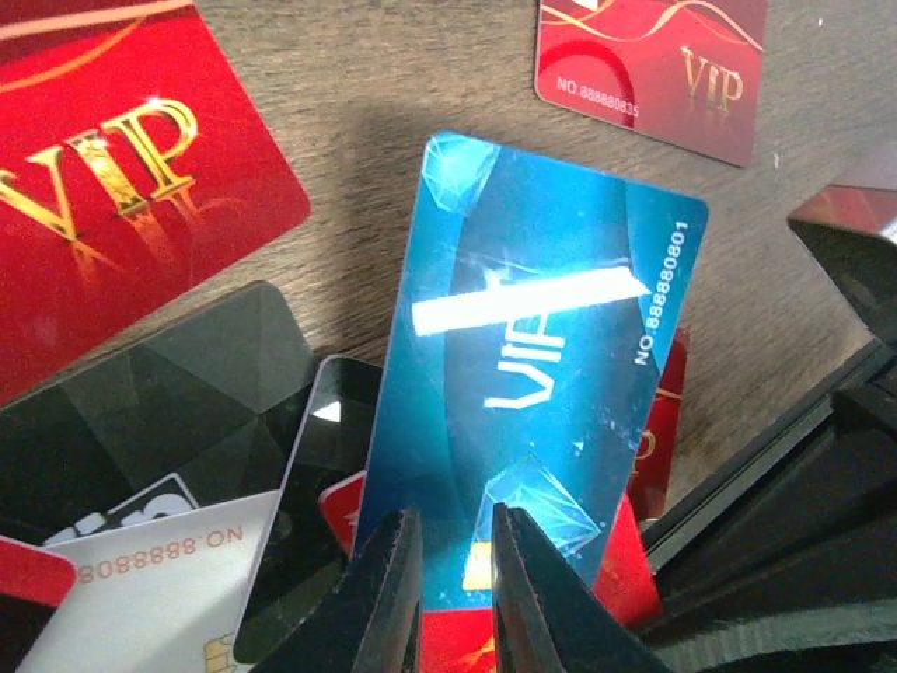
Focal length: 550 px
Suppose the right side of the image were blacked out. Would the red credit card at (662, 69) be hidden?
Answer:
Yes.
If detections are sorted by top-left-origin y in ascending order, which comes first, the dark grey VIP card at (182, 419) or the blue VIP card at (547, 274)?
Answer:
The blue VIP card.
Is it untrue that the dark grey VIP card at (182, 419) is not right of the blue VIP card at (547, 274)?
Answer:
No.
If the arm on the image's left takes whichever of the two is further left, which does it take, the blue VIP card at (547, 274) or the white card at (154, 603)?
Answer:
The white card.
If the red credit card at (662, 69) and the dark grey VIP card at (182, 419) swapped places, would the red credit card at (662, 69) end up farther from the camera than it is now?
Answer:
No.
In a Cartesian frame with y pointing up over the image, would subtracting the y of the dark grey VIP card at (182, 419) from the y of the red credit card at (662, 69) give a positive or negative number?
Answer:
Positive.
